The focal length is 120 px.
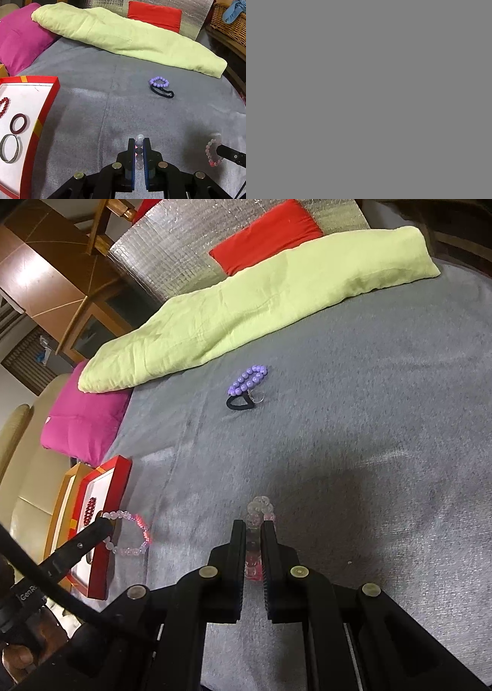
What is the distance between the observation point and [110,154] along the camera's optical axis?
184 millimetres

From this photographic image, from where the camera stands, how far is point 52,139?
0.604 feet

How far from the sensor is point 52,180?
0.14 metres

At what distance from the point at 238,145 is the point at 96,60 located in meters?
0.52

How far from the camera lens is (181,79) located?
0.38 metres

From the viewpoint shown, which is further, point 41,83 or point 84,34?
point 84,34

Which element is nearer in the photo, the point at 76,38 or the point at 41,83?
the point at 41,83

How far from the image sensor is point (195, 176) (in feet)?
0.18

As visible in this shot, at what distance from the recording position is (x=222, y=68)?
1.393 ft

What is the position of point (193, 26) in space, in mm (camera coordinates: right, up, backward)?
(548, 626, -750)

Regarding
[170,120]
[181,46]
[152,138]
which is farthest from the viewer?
[181,46]

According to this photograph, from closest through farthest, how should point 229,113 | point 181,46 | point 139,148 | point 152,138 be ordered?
point 139,148 → point 152,138 → point 229,113 → point 181,46

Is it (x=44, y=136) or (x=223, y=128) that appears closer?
(x=44, y=136)

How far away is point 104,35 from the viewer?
37.7 centimetres

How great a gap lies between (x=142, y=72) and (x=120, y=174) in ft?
1.08

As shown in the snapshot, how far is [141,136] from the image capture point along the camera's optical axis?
0.12 meters

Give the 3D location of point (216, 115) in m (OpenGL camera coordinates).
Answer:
(0.278, -0.043, -0.285)

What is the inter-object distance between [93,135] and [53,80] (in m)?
0.16

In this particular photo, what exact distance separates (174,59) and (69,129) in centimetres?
43.0

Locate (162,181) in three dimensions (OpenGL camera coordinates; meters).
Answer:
(0.024, -0.052, -0.062)

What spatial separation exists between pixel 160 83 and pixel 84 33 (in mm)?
308

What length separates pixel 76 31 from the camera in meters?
0.36

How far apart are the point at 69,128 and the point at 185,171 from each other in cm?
22.6
